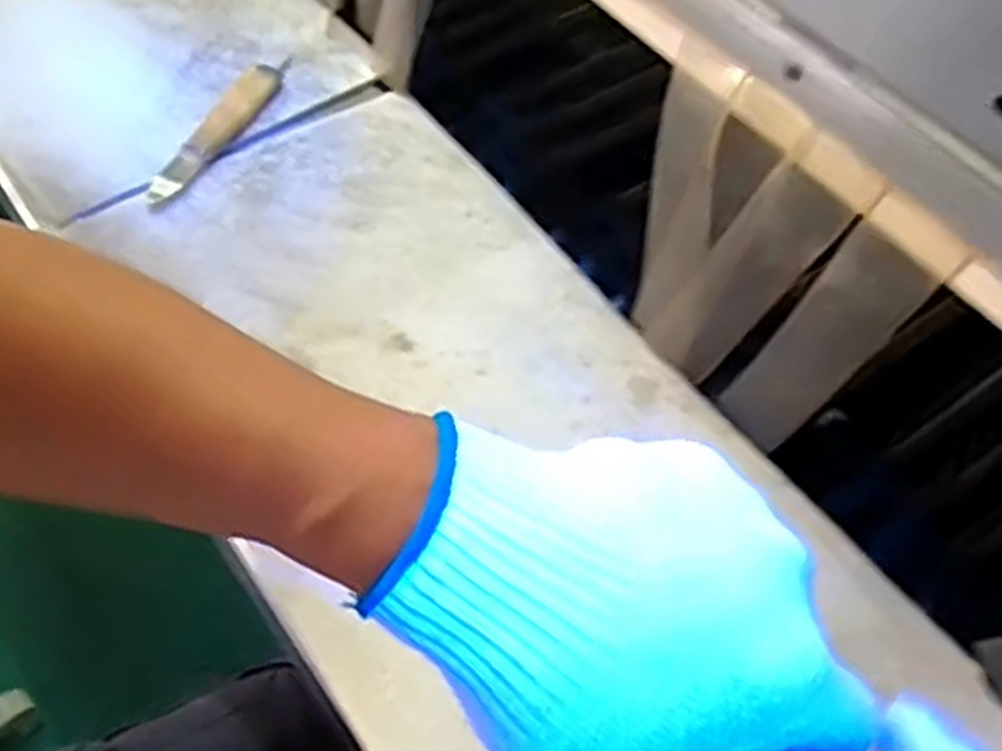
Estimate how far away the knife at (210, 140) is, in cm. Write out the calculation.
Edge pixels: (285, 58), (164, 202)
Physical size parallel to the image plane ≈ 14.4 cm
Apparent size = √((285 − 164)² + (202 − 58)²) = 188 px
Focal length ≈ 1000 px
Depth = focal length × physical size ÷ apparent size = 1000 × 14.4 ÷ 188 = 76.6 cm
